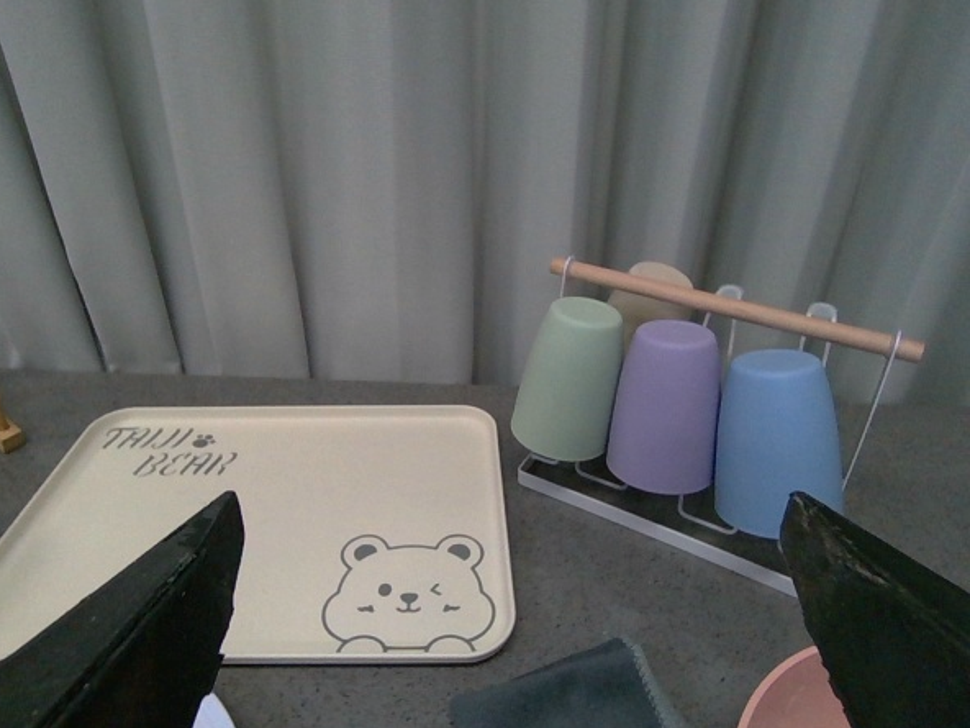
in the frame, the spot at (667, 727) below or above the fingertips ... below
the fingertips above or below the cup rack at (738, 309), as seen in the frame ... below
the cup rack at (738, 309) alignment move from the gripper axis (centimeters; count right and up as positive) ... 18.8, -12.0
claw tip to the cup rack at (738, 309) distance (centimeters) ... 39.3
